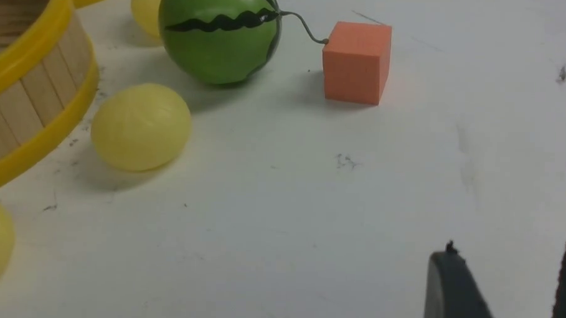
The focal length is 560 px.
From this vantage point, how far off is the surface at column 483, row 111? 34.8 cm
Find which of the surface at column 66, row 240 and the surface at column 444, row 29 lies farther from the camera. the surface at column 444, row 29
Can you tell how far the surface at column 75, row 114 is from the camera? 36.9 cm
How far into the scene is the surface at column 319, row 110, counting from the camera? 35.9 cm
